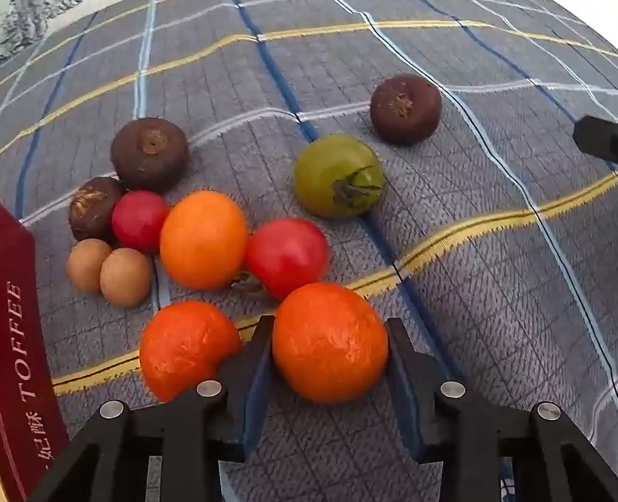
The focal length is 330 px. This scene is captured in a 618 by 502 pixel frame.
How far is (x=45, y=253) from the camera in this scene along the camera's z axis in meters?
0.146

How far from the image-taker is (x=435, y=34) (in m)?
0.245

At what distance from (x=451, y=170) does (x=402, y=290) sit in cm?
7.6

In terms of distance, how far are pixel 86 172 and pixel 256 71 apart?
134 millimetres

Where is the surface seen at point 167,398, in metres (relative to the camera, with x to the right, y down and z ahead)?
(-0.049, 0.050, 0.098)

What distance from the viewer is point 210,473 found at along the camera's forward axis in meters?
0.054

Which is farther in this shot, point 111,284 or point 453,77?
point 453,77

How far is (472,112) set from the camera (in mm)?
189

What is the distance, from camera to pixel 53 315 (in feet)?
0.427

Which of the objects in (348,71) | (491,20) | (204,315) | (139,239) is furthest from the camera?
(491,20)

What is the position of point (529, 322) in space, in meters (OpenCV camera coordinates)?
(0.085, 0.029, 0.106)

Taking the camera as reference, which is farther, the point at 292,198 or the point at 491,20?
the point at 491,20

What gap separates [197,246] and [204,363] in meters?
0.041

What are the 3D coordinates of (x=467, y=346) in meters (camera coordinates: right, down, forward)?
(0.061, 0.038, 0.115)

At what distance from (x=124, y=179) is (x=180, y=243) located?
0.060m

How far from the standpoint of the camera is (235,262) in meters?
0.121

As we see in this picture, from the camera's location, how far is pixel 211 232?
0.117m

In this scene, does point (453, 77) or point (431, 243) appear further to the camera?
point (453, 77)

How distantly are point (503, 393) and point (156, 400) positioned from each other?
136mm

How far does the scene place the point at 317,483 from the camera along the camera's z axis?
0.333 ft

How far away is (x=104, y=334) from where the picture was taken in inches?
5.02

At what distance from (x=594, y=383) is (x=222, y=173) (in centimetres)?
21.8

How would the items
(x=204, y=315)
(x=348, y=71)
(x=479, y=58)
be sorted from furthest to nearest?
(x=479, y=58), (x=348, y=71), (x=204, y=315)
